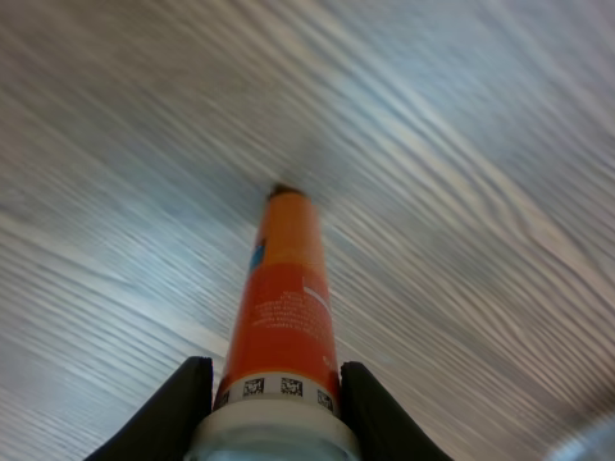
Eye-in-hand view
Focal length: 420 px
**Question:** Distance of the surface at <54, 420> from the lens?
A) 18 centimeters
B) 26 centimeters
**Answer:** B) 26 centimeters

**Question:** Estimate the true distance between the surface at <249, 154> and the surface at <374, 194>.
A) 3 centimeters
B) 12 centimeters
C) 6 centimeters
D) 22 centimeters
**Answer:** C) 6 centimeters

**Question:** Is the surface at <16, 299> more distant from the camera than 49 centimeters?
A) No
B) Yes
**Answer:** A) No

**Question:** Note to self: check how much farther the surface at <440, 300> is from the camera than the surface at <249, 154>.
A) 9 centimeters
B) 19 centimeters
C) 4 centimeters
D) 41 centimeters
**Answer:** C) 4 centimeters

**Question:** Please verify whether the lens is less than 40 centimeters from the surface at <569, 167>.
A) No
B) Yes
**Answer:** B) Yes

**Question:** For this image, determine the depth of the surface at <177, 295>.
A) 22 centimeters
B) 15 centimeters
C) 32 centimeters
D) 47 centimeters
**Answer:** A) 22 centimeters

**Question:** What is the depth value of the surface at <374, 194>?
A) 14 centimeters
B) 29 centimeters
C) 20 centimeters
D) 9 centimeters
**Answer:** C) 20 centimeters

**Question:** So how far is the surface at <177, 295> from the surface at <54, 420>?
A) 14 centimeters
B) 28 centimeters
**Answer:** A) 14 centimeters

